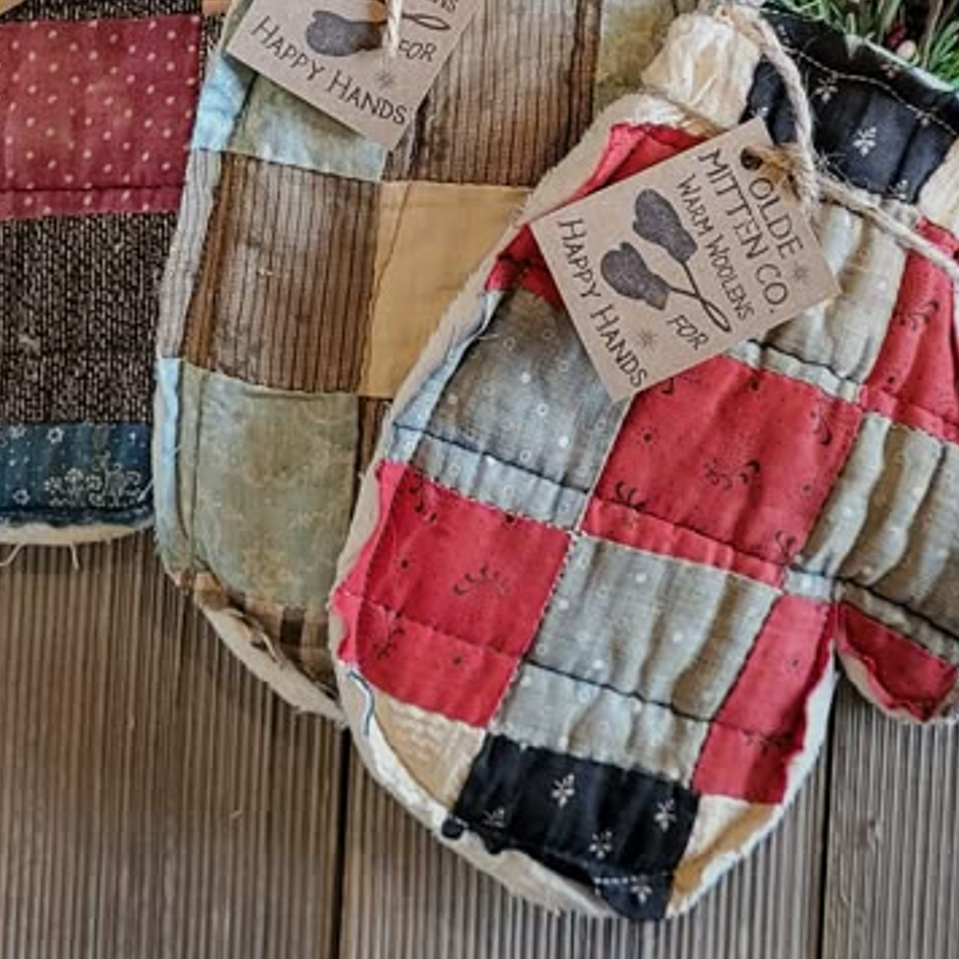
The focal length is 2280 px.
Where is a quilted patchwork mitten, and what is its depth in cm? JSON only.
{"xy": [688, 499], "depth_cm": 58.8}
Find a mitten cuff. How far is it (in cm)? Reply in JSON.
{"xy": [849, 111], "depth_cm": 58.1}
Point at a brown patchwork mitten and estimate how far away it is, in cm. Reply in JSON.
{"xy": [39, 144], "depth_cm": 61.6}
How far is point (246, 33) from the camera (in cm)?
59.1
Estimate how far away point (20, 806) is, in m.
0.64
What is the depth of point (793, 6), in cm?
59.8
